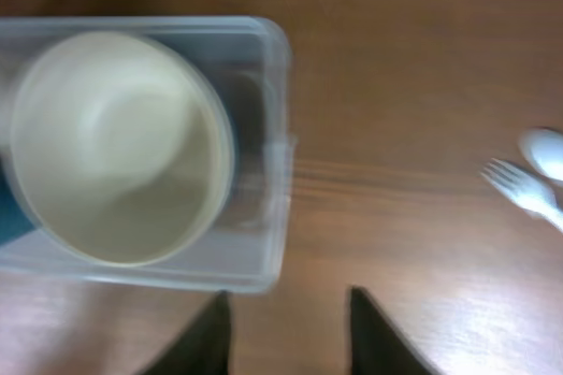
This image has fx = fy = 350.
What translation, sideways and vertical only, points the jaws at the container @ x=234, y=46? left 1.7 in, then up 2.0 in
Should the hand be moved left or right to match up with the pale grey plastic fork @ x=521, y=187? right
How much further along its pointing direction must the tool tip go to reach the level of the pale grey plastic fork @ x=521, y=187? 8.0 in
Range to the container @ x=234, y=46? 12.5 in
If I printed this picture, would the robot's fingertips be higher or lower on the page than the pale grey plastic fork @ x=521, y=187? lower
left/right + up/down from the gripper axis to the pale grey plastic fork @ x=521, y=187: right 8.3 in, then down 2.4 in
